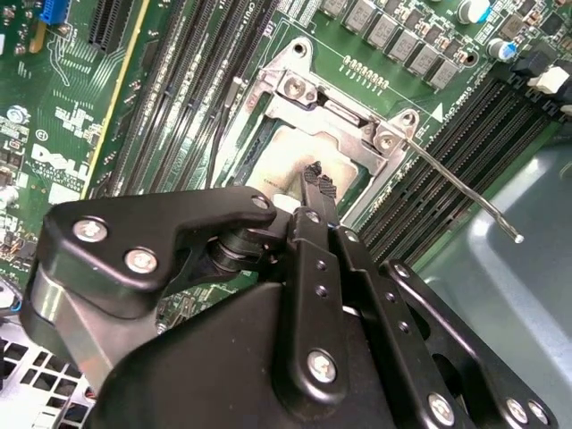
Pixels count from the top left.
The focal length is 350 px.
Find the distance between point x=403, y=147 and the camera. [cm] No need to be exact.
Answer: 16
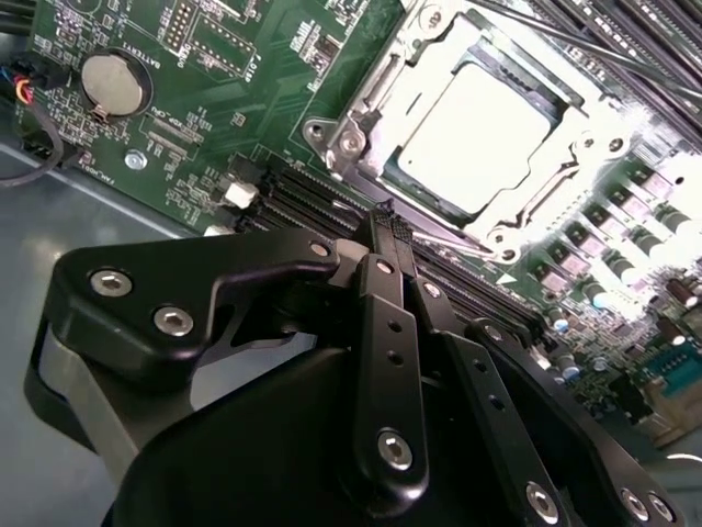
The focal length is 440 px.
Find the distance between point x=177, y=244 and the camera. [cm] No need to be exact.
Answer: 9
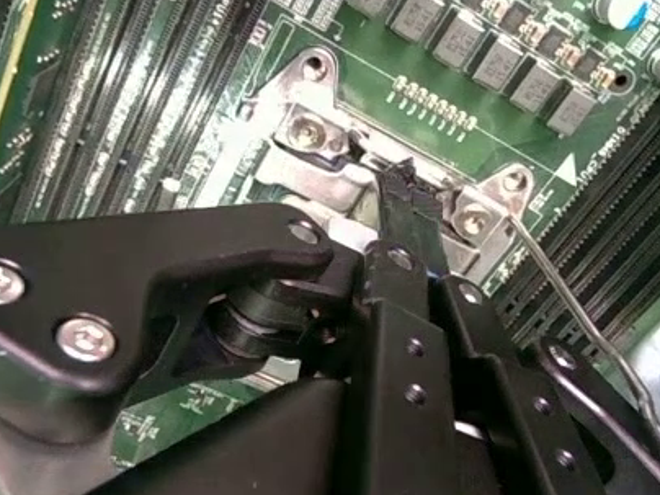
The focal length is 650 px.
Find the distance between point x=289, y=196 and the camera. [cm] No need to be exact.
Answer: 16
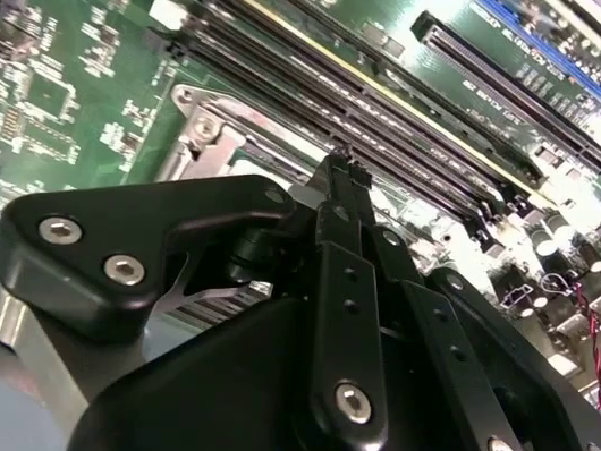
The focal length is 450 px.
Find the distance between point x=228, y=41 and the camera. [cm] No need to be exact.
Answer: 15
